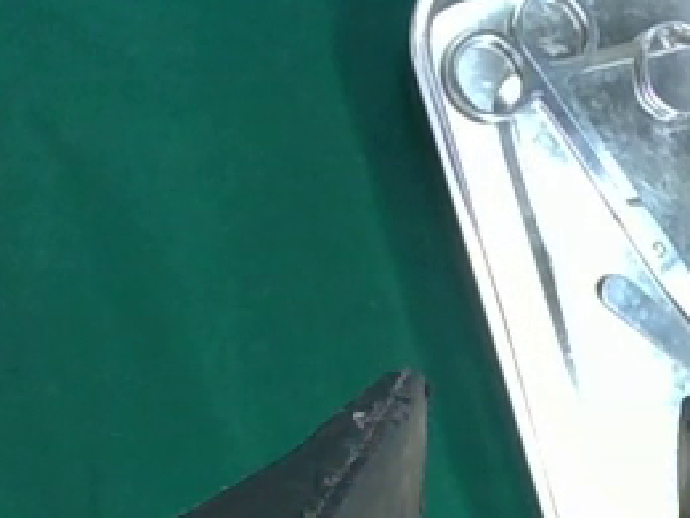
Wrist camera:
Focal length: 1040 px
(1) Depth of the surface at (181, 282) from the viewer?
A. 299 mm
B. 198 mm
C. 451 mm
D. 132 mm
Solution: A. 299 mm
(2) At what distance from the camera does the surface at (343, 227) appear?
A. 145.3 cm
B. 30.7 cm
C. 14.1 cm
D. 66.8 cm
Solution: B. 30.7 cm
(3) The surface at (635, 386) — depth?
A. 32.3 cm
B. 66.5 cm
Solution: A. 32.3 cm
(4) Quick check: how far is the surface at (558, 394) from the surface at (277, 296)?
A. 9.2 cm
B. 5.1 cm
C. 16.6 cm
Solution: A. 9.2 cm
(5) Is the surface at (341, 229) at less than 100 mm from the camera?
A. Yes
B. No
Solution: B. No
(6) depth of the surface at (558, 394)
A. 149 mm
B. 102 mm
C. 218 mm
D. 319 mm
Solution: D. 319 mm
